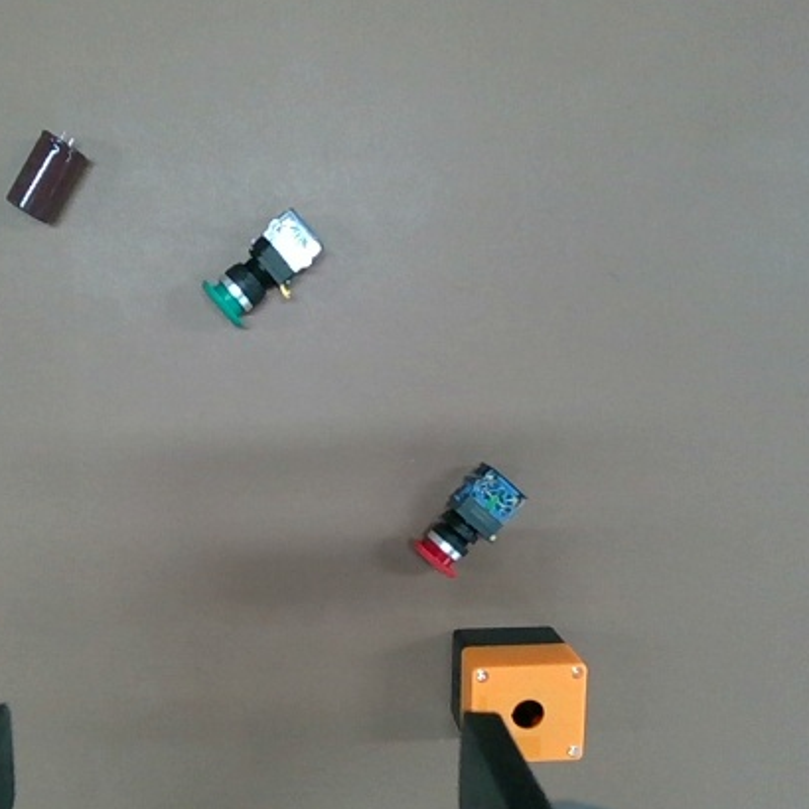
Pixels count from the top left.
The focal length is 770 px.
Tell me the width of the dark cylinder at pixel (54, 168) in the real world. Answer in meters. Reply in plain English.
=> The real-world width of the dark cylinder at pixel (54, 168) is close to 0.03m.
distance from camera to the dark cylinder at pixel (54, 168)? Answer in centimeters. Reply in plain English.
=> The dark cylinder at pixel (54, 168) is at a depth of 48cm.
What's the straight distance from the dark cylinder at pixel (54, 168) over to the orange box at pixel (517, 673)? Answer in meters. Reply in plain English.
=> The dark cylinder at pixel (54, 168) and the orange box at pixel (517, 673) are 0.45m apart.
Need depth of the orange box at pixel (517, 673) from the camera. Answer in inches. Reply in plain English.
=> Seen from the camera, the orange box at pixel (517, 673) lies at a depth of 20in.
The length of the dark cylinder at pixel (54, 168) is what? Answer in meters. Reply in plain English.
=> The length of the dark cylinder at pixel (54, 168) is about 0.05m.
